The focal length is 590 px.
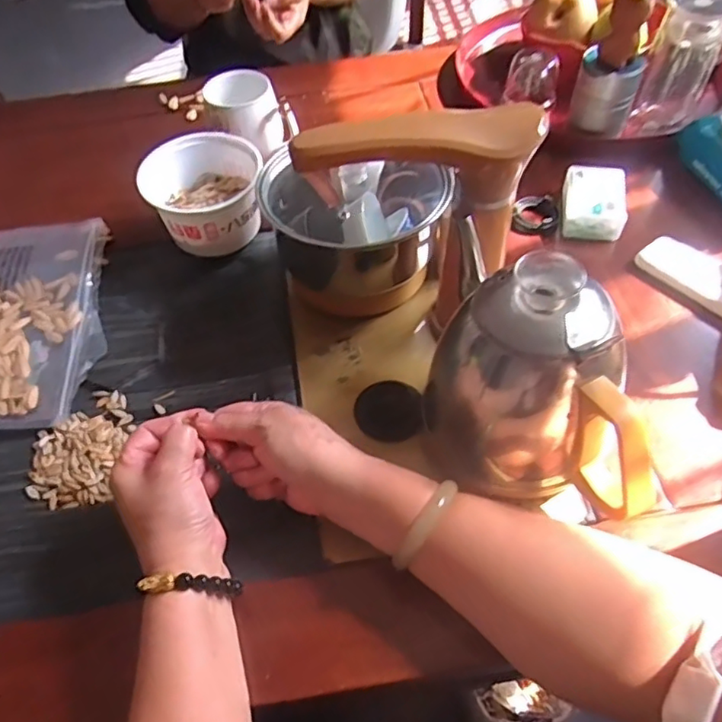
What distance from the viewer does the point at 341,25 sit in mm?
1136

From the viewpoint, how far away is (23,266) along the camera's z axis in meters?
0.586

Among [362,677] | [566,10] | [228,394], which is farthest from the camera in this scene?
[566,10]

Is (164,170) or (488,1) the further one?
(488,1)

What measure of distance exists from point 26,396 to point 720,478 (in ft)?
1.855

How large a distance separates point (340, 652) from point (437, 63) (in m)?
0.731

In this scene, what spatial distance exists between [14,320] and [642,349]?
570 mm

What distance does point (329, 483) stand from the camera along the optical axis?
37.1cm

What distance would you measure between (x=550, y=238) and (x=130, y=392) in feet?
1.444

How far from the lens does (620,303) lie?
549 mm

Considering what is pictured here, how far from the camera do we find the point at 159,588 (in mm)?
331

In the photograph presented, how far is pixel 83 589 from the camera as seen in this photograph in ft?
1.320

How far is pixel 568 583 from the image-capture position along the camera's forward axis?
31.2cm

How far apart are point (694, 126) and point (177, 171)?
0.545 meters

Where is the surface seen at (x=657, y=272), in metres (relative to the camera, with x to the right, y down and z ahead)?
(0.277, -0.080, 0.567)

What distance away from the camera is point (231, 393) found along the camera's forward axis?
51.1cm

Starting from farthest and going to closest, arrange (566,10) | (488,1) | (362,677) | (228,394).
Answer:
(488,1), (566,10), (228,394), (362,677)

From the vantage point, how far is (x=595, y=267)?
1.870 ft

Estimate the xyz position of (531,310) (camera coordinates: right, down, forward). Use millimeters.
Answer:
(102, -28, 359)

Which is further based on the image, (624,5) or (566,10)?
(566,10)

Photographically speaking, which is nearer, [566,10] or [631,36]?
[631,36]

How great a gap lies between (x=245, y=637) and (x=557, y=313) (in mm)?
285

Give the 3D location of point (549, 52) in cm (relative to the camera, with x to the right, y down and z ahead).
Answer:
(21.3, -34.3, 71.2)
